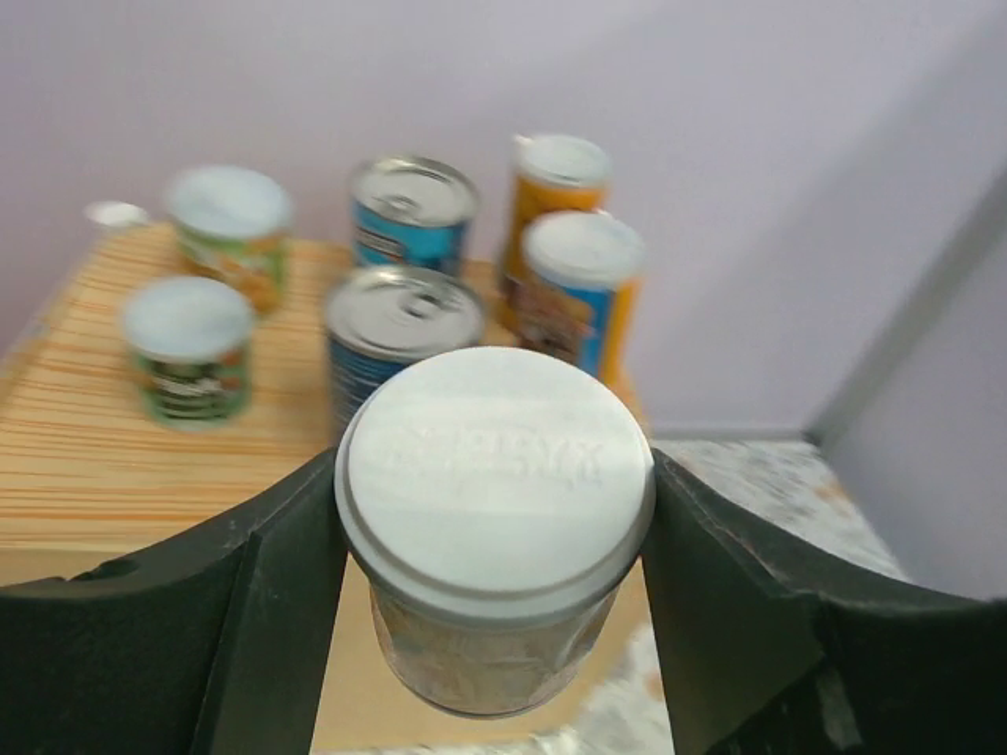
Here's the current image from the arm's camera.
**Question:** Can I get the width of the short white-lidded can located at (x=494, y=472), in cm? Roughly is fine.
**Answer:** 6

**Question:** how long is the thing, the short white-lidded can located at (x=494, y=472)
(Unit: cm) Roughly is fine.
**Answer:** 9

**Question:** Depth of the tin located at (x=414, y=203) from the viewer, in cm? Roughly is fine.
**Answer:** 40

